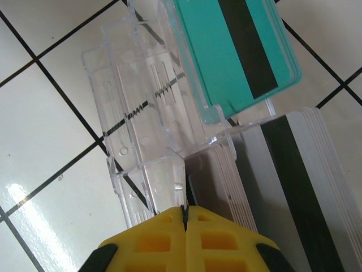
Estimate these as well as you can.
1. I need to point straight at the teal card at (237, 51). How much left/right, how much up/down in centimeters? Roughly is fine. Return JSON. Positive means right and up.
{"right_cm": 2, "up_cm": 6}
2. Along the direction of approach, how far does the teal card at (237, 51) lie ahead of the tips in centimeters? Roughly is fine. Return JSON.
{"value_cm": 4}
